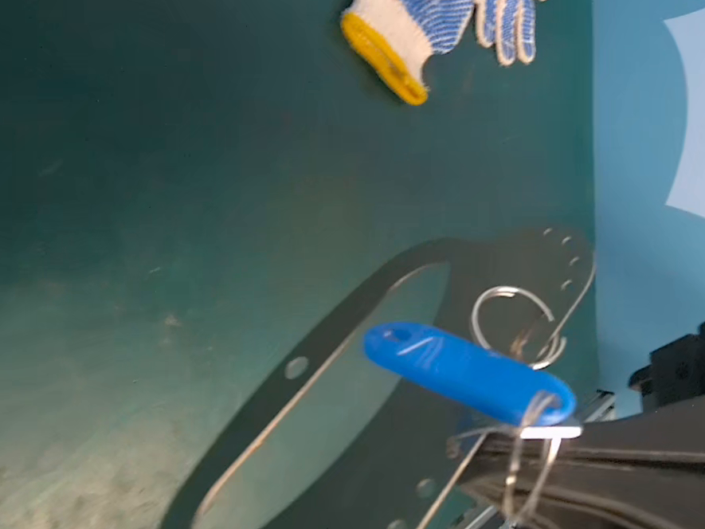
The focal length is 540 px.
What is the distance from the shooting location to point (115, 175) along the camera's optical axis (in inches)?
9.90

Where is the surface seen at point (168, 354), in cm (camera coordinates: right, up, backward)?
(-7.8, -3.9, -26.8)

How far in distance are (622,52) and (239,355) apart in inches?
23.47

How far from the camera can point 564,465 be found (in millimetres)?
115

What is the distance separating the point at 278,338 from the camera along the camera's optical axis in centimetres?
30.8

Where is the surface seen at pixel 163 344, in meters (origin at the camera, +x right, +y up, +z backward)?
(-0.079, -0.034, -0.267)

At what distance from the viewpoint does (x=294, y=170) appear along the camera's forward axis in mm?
312

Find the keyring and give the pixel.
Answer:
(465, 373)

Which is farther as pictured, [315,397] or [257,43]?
[315,397]

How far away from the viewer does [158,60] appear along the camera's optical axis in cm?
26.3

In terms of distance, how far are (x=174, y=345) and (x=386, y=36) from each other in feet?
0.683

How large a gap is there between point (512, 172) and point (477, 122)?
0.070 metres

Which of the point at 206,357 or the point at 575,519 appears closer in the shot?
the point at 575,519

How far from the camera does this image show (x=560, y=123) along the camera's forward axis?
550 mm

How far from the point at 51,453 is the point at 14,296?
5.8cm

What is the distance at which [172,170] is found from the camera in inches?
10.54

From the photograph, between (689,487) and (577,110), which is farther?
(577,110)

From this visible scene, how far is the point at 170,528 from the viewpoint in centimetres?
27.1
